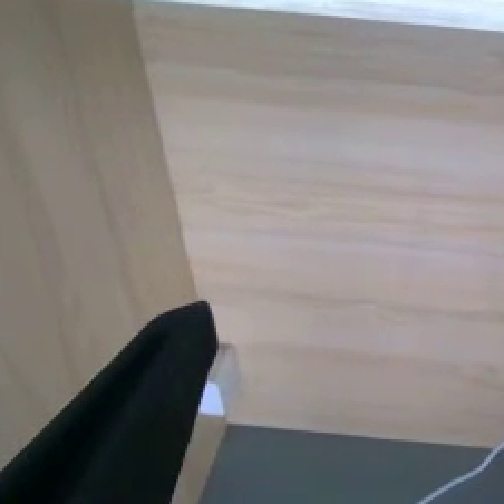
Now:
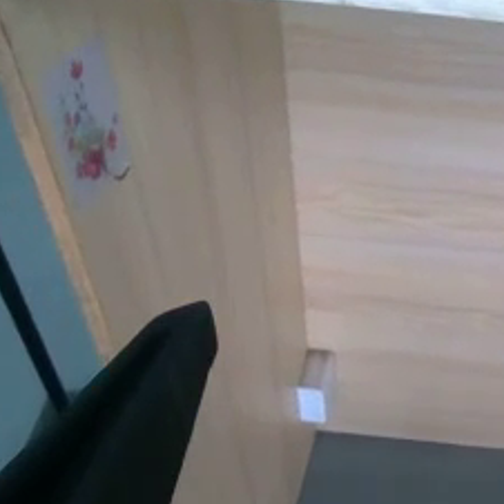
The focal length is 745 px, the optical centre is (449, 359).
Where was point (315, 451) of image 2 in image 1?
[223, 444]
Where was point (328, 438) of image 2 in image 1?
[238, 431]
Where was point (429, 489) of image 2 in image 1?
[334, 481]
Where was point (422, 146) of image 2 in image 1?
[288, 137]
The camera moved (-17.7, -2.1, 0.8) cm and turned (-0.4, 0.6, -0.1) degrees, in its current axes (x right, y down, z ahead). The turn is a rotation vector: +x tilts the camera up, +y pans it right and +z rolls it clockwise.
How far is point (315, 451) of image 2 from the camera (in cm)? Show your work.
Match in image 1: (223, 444)
Lens distortion: small
With the camera's turn undone = (223, 444) rotated by (0.4, -0.6, 0.1) degrees = (214, 439)
Disparity in x = 214 − 315 = -101 px
Pixels from centre = 214 − 449 = -235 px
Depth = (focal length × move right − pixels from centre × move ahead) ÷ disparity = (745 × (-17.7) − (-235) × 0.8) ÷ (-101) = (-13186.5 − (-188)) ÷ (-101) = -12998.5 ÷ (-101) = 128.7 cm
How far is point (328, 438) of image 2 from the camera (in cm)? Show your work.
Match in image 1: (238, 431)
Lens distortion: small
With the camera's turn undone = (238, 431) rotated by (0.4, -0.6, 0.1) degrees = (230, 426)
Disparity in x = 230 − 328 = -98 px
Pixels from centre = 230 − 449 = -219 px
Depth = (focal length × move right − pixels from centre × move ahead) ÷ disparity = (745 × (-17.7) − (-219) × 0.8) ÷ (-98) = (-13186.5 − (-175.2)) ÷ (-98) = -13011.3 ÷ (-98) = 132.8 cm
